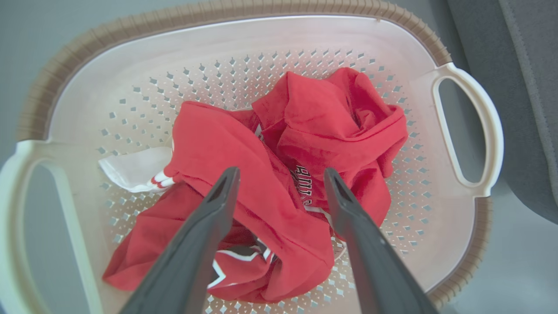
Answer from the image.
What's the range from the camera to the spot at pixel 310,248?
13.7 cm
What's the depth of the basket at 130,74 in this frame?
15.1 cm
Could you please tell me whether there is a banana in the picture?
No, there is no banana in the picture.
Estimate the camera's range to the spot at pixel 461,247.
16.3 cm
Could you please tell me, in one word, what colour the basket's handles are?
White
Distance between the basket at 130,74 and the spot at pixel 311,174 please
16.7 cm
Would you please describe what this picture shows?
The picture shows a white plastic basket with perforated sides holding crumpled red fabric and a small white piece of cloth, with two dark gripper fingers reaching in from the bottom.
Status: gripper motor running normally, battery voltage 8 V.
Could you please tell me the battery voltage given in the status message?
The battery voltage is 8 V.
